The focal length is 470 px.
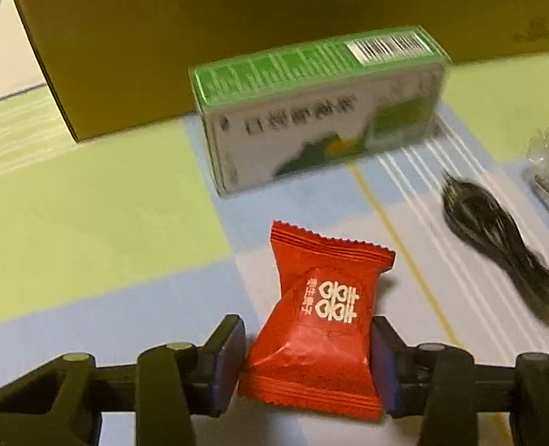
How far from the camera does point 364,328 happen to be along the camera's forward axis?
0.143 m

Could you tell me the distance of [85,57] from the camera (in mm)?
207

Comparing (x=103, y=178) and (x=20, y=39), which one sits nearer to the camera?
(x=103, y=178)

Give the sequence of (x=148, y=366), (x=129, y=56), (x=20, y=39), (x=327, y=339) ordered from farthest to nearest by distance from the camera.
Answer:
(x=20, y=39)
(x=129, y=56)
(x=327, y=339)
(x=148, y=366)

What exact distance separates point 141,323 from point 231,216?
6.4cm

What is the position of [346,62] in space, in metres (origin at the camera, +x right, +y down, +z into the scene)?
(0.030, -0.069, 0.194)

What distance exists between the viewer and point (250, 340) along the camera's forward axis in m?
0.182

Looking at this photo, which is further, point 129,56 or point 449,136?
point 449,136

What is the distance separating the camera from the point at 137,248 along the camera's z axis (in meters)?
0.210

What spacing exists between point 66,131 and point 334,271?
0.188m

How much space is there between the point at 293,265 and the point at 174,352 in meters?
0.066

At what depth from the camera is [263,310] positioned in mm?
190

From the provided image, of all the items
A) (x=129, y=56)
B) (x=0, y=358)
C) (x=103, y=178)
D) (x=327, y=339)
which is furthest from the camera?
(x=103, y=178)

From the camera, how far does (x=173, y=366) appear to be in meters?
0.095

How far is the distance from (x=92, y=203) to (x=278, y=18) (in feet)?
0.428

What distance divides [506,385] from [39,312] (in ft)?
0.611

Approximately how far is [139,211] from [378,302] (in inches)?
4.67

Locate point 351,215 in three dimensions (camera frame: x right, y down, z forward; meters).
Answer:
(0.036, -0.004, 0.216)

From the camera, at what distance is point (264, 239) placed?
211 mm

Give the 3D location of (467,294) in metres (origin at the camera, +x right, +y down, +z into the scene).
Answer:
(0.082, 0.031, 0.189)

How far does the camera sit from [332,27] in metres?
0.233

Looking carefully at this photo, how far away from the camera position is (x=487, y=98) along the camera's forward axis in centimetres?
26.2

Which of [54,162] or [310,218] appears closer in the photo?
[310,218]
